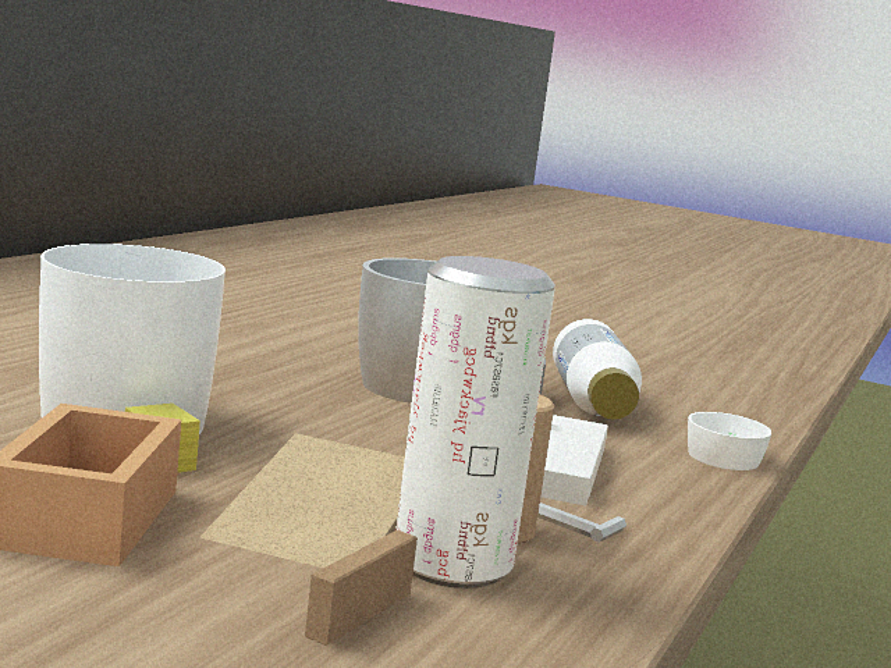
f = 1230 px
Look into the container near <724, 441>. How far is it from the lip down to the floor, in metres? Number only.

0.016

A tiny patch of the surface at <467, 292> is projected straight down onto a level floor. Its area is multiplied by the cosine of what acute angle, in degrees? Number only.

89

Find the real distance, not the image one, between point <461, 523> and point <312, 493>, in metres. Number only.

0.097

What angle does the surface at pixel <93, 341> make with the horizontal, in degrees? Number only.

88

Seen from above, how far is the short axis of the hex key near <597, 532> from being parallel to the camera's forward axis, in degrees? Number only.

37

